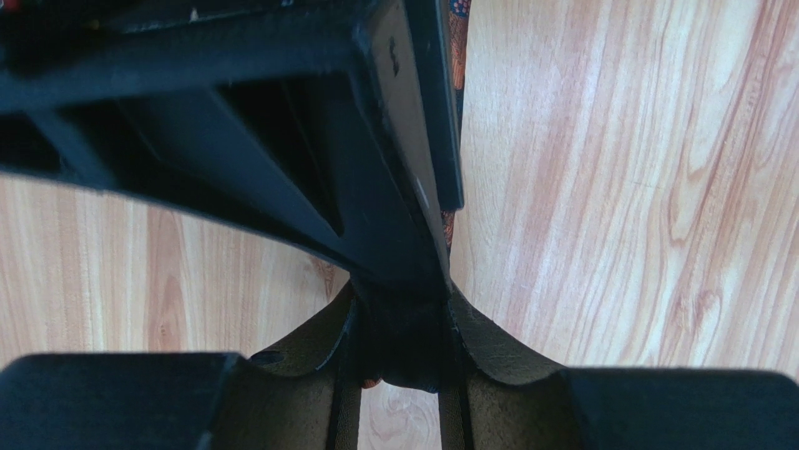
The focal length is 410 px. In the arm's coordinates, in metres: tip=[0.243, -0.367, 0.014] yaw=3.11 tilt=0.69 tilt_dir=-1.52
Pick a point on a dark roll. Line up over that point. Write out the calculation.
Dark roll: pixel (403, 352)
Where the gripper would land: (403, 280)
Error right in the picture: about 0.003 m
Error up in the picture: about -0.010 m
Picture right, in the arm's axes = (cos(yaw), sin(yaw)) = (cos(3.11), sin(3.11)) = (-1.000, 0.032)
Picture up, in the arm's axes = (-sin(yaw), cos(yaw)) = (-0.032, -1.000)
Move = error right * picture right + error up * picture up = 0.003 * (-1.000, 0.032) + (-0.010) * (-0.032, -1.000) = (-0.003, 0.010) m
Goal = tip + move = (0.243, -0.367) + (-0.003, 0.010) = (0.240, -0.357) m
Length of the move = sqrt((-0.003)^2 + 0.010^2) = 0.010 m
Lined up before the move (within 0.02 m)? 0.010 < 0.02, so yes
